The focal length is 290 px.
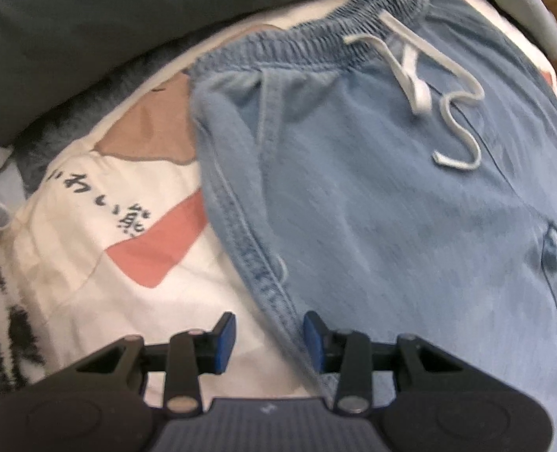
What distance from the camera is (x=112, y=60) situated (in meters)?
0.168

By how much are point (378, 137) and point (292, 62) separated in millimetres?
86

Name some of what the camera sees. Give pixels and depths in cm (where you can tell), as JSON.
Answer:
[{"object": "pale denim trousers", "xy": [388, 209], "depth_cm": 18.9}, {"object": "printed sheet", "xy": [86, 248]}]

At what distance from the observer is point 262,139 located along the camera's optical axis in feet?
0.602

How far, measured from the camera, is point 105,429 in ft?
0.132

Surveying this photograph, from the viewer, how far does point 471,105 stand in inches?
8.36

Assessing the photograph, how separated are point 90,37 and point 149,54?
0.211 ft

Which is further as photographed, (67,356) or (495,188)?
(495,188)

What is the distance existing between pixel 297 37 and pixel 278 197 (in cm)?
13.4

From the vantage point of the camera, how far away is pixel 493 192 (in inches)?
7.90

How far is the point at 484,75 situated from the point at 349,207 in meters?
0.239

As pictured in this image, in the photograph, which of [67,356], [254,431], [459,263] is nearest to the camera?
[254,431]

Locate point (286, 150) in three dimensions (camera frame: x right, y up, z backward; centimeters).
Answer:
(0.6, 5.1, -19.1)

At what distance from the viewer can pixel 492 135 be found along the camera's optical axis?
0.695ft

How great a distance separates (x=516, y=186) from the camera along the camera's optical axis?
20.7 centimetres

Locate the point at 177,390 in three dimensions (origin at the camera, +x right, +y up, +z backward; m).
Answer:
(-0.025, -0.040, -0.060)

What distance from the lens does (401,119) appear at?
8.13 inches
